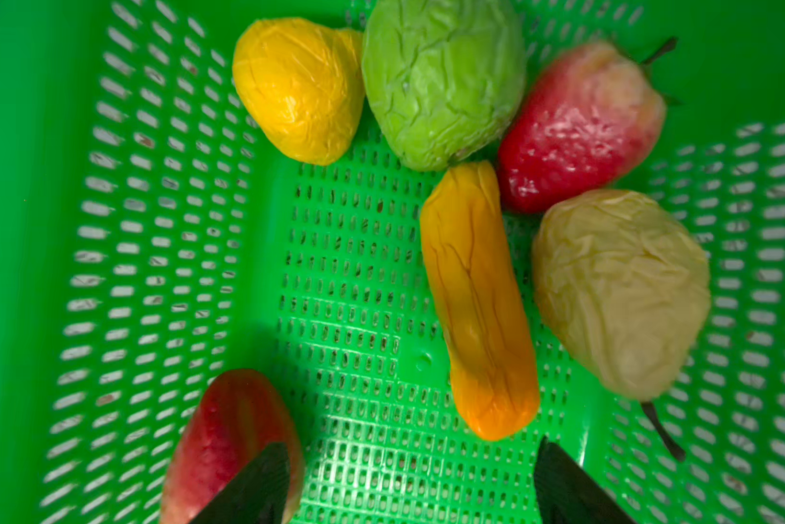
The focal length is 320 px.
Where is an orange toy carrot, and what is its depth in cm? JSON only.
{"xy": [478, 295], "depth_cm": 13.9}
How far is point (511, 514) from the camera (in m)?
0.182
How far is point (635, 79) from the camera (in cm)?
12.6
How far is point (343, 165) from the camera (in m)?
0.178
